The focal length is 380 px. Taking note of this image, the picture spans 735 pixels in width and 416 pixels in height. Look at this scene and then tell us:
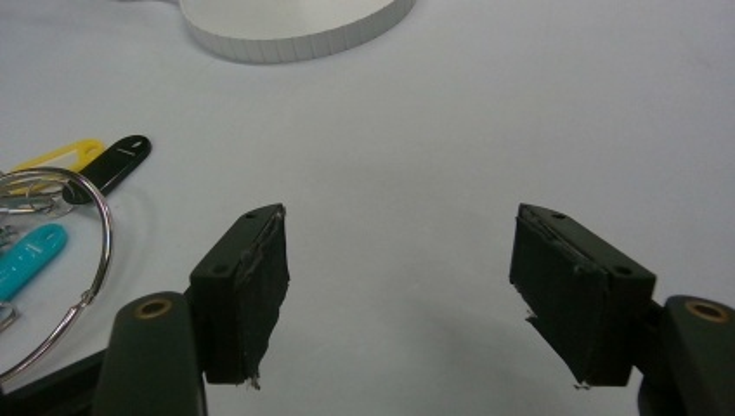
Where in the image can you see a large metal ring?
(59, 260)

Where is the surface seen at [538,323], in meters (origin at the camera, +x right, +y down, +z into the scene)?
(0.040, 0.027, 0.087)

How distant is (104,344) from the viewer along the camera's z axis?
139mm

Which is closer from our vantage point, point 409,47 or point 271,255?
point 271,255

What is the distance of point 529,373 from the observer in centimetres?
12.1

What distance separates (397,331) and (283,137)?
0.11m

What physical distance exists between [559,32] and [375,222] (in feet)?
0.56

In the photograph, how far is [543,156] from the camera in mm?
171

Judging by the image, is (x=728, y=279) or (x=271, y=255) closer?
(x=271, y=255)

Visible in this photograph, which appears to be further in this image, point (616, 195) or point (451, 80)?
point (451, 80)

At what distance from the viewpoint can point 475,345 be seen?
12.8 centimetres

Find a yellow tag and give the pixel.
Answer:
(66, 155)

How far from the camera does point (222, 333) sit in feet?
0.22

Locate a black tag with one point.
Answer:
(117, 163)

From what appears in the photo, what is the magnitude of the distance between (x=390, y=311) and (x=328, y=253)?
3.4 centimetres

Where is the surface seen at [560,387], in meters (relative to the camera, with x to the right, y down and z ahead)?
(0.061, 0.057, 0.118)

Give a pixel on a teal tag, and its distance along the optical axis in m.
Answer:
(30, 255), 0.158 m

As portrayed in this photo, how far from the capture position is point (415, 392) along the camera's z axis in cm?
12.1

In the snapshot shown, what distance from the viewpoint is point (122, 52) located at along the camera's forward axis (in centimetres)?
25.4

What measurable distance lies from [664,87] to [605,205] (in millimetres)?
87

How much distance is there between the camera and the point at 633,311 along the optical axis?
67mm
